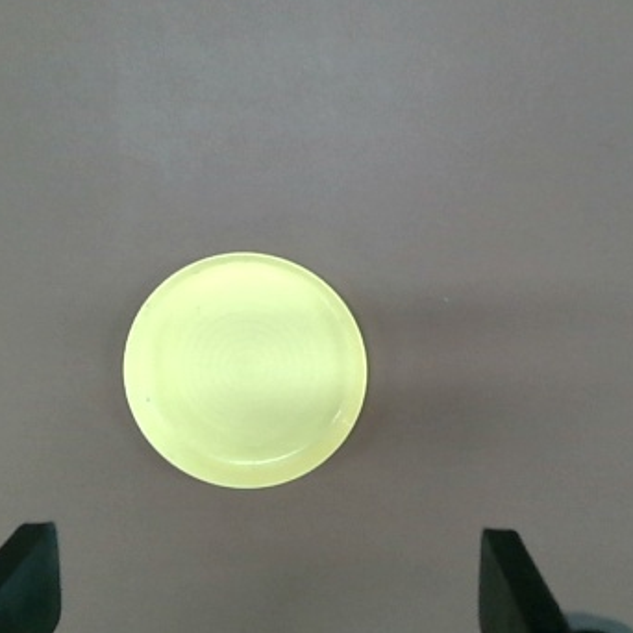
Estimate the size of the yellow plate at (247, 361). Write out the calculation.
Real size ≈ 18.7 cm
Edges: (123, 371), (365, 371)
Size in the image = 365 − 123 = 242 px
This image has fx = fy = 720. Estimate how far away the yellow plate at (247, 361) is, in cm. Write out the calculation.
Distance from the camera = focal length × real size ÷ size in the image = 720 × 18.7 ÷ 242 = 55.6 cm
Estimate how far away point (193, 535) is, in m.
0.58
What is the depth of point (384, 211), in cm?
54.9
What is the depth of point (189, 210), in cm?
54.6
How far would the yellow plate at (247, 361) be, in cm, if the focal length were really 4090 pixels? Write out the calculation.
Distance from the camera = focal length × real size ÷ size in the image = 4090 × 18.7 ÷ 242 = 316.0 cm
